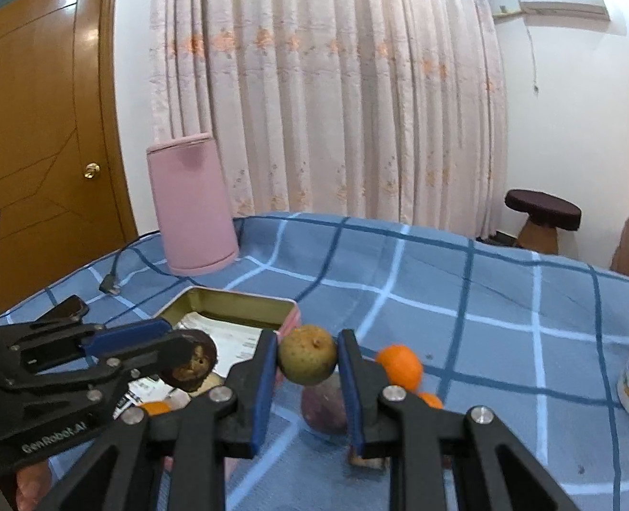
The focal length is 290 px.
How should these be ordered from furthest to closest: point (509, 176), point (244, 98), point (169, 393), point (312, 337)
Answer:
point (509, 176) > point (244, 98) > point (169, 393) > point (312, 337)

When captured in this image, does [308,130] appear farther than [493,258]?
Yes

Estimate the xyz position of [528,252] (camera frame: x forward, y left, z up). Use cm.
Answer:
(34.1, -31.1, 0.7)

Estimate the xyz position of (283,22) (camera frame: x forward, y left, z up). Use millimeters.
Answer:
(944, 119, 992)

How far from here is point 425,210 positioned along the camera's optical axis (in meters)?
1.747

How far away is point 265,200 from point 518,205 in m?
1.615

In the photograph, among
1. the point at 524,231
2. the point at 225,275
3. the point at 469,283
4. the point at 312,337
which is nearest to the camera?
the point at 312,337

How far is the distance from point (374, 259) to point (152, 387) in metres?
0.336

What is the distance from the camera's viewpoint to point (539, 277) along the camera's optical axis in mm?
309

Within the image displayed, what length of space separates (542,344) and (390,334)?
0.190m

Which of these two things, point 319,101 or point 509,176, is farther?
point 509,176

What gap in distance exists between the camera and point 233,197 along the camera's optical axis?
3.654ft

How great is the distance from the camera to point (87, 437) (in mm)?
67

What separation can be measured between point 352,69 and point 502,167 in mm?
1609

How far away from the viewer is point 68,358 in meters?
0.124

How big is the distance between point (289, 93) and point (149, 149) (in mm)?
878

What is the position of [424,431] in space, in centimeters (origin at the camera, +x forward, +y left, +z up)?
(6.0, -2.8, -4.4)

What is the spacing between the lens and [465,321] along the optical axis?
315 millimetres

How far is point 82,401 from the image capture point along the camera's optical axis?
0.256ft

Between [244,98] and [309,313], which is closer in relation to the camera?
[309,313]

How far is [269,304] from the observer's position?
0.313 m

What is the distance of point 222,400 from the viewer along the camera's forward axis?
0.238ft

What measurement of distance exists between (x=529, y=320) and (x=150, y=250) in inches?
26.00
